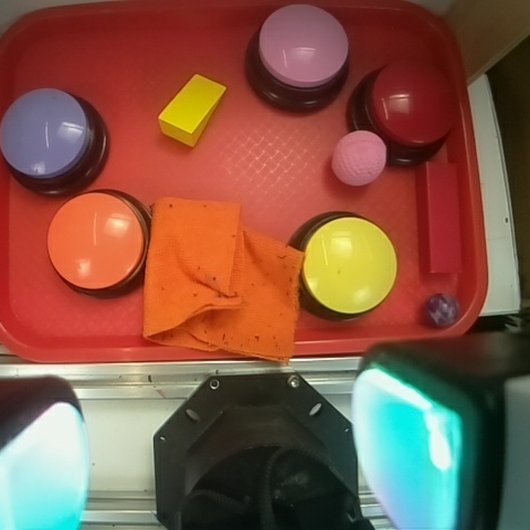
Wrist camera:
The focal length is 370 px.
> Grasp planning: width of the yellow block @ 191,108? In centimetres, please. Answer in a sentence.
In reality, the yellow block @ 191,108 is 3.3 centimetres wide.
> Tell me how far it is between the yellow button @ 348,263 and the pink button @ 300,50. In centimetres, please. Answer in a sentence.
Going straight from the yellow button @ 348,263 to the pink button @ 300,50 covers 16.7 centimetres.
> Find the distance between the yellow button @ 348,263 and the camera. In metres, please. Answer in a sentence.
The yellow button @ 348,263 has a depth from the camera of 0.268 metres.
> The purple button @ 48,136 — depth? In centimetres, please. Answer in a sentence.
Along the camera's viewing axis, the purple button @ 48,136 is 27.0 centimetres out.
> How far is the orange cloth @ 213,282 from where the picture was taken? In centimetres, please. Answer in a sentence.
In this image, the depth of the orange cloth @ 213,282 is roughly 26.2 centimetres.
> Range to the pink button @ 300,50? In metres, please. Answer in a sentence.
The pink button @ 300,50 sits 0.272 metres from the camera.
